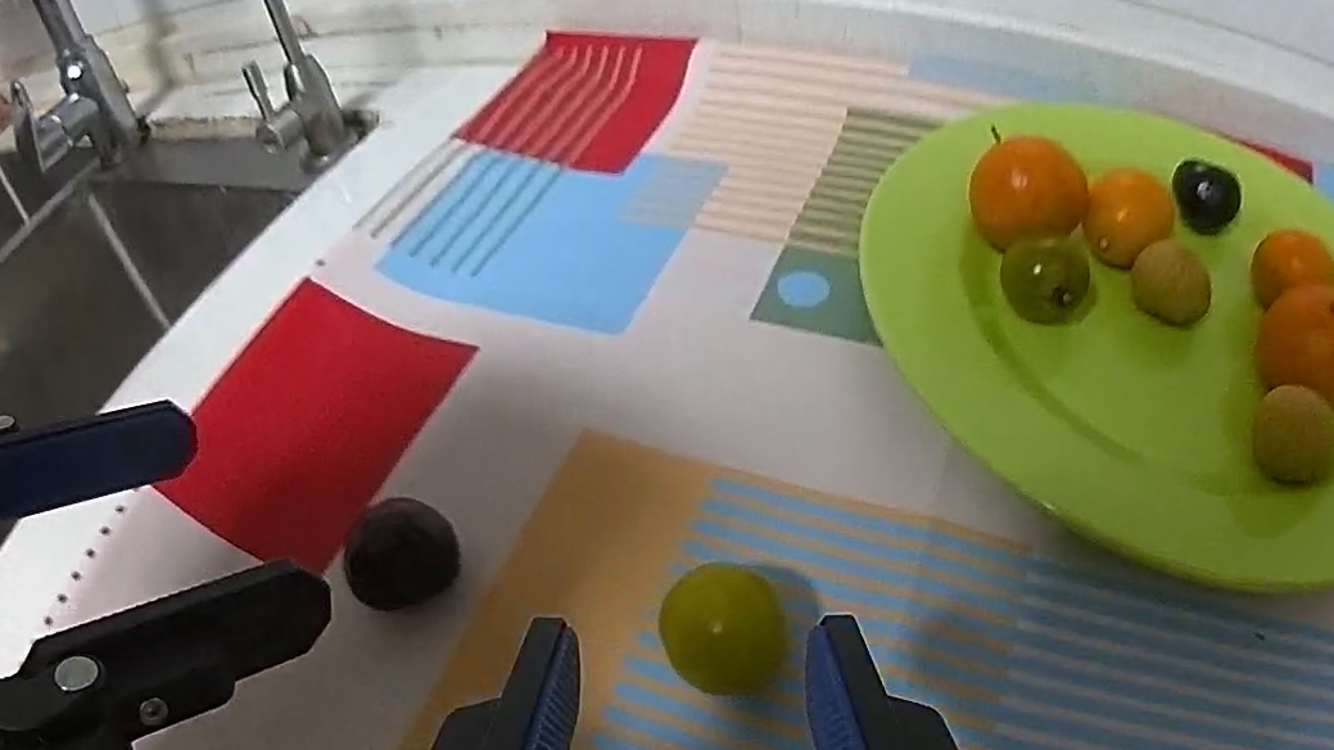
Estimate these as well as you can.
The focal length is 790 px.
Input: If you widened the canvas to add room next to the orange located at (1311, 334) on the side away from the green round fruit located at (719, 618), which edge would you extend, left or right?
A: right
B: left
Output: A
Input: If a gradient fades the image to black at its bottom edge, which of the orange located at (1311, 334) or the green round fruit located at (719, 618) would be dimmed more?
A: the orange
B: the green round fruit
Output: B
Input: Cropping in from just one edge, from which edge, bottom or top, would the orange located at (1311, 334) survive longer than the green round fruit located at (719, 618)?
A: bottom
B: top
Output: A
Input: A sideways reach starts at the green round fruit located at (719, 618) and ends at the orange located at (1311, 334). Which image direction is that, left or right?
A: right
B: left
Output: A
